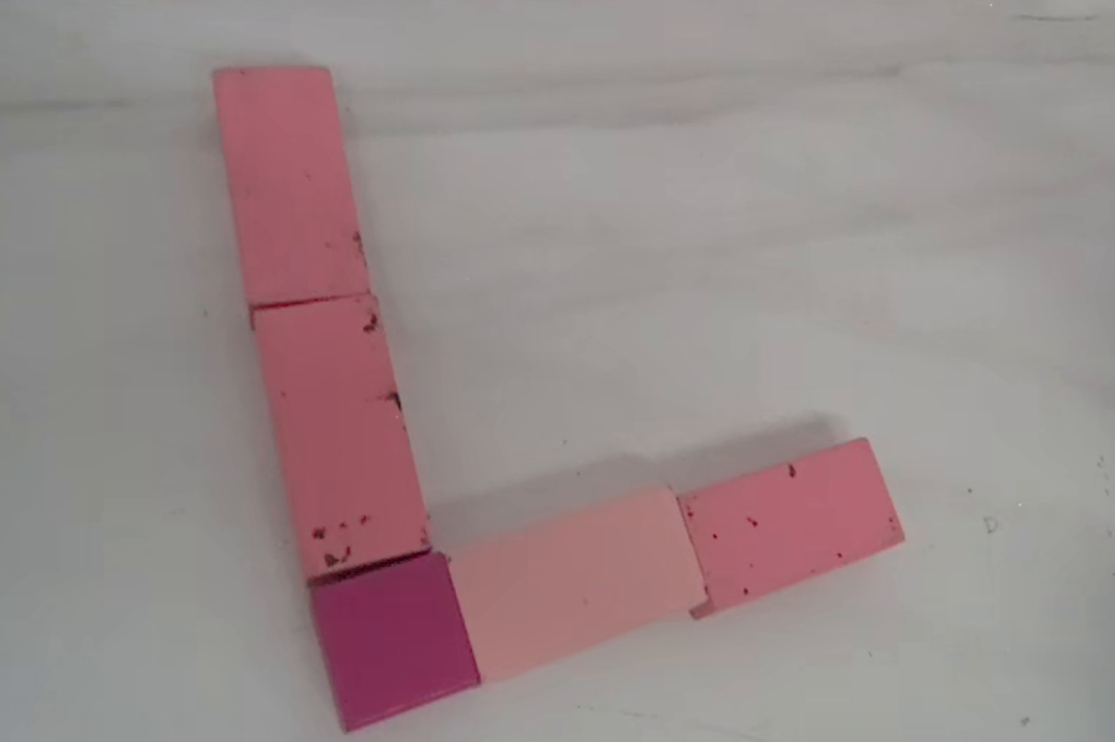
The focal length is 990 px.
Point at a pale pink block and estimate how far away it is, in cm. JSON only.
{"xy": [594, 573], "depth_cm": 23.4}
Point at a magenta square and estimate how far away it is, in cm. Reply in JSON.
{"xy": [389, 617], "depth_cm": 21.6}
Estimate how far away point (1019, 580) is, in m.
0.286
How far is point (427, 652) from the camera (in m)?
0.216
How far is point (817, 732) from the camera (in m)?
0.254
